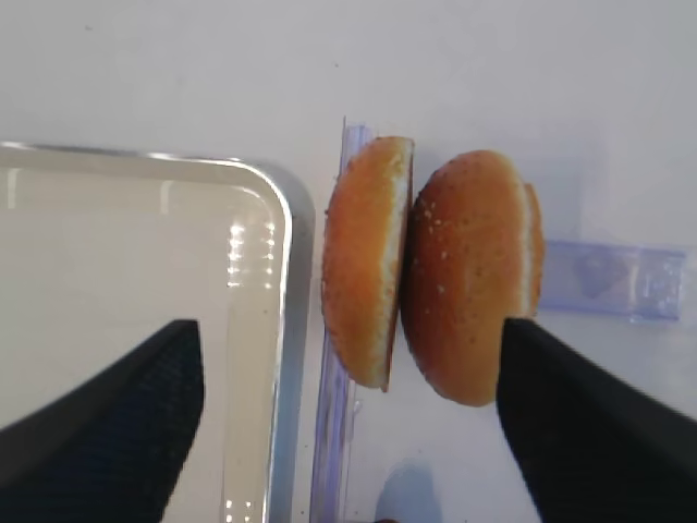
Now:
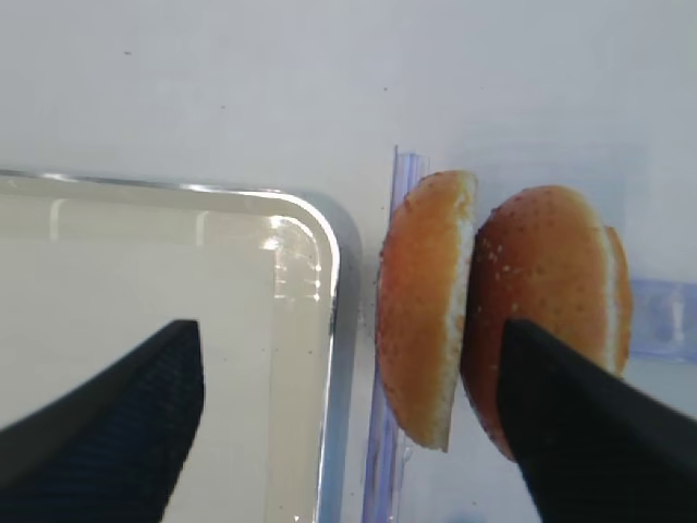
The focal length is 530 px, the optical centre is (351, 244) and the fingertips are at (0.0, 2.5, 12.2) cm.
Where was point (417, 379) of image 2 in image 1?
[356, 320]
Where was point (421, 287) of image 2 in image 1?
[359, 237]
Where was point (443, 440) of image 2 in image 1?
[382, 379]
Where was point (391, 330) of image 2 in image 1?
[333, 278]
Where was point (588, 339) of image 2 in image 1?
[505, 279]
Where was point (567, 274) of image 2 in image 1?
[489, 223]
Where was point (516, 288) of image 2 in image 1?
[445, 238]
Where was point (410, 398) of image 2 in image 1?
[350, 339]
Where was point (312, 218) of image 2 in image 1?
[266, 185]
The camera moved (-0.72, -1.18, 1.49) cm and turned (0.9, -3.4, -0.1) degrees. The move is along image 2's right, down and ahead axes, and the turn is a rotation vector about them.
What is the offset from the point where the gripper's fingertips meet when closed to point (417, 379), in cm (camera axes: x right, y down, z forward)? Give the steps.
Match in image 1: (356, 320)
Lens distortion: small
Corrected for the turn = (356, 320) rotated by (-0.9, 3.4, 0.1) degrees = (387, 329)
Parallax in y = 329 - 379 = -50 px
Pixels from centre = 329 - 244 = 85 px
Depth = (focal length · move down - pixels from centre · move ahead) / parallax = (530 · (-1.18) - 85 · 1.49) / (-50) = (-625.4 - 126.65) / (-50) = -752.05 / (-50) = 15.0 cm
Right of the camera = (x - centre x) · depth / focal length = (417 - 351) · 15.0 / 530 = 1.9 cm
Down from the camera = (y - centre y) · depth / focal length = (379 - 244) · 15.0 / 530 = 3.8 cm
Offset = (right, down, depth) - fingertips = (1.9, 3.8, 15.0) - (0.0, 2.5, 12.2) = (1.9, 1.3, 2.8) cm
Would the fingertips close on that exact spot? no
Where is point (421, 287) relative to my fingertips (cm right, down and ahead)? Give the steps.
Match in image 1: (359, 237)
Lens distortion: small
Corrected for the turn = (359, 237) rotated by (-0.9, 3.4, 0.1) degrees = (391, 245)
Parallax in y = 245 - 287 = -42 px
Pixels from centre = 245 - 244 = 1 px
Depth = (focal length · move down - pixels from centre · move ahead) / parallax = (530 · (-1.18) - 1 · 1.49) / (-42) = (-625.4 - 1.49) / (-42) = -626.89 / (-42) = 14.9 cm
Right of the camera = (x - centre x) · depth / focal length = (421 - 351) · 14.9 / 530 = 2.0 cm
Down from the camera = (y - centre y) · depth / focal length = (287 - 244) · 14.9 / 530 = 1.2 cm
Offset = (right, down, depth) - fingertips = (2.0, 1.2, 14.9) - (0.0, 2.5, 12.2) = (2.0, -1.3, 2.7) cm
Would the fingertips close on that exact spot? no
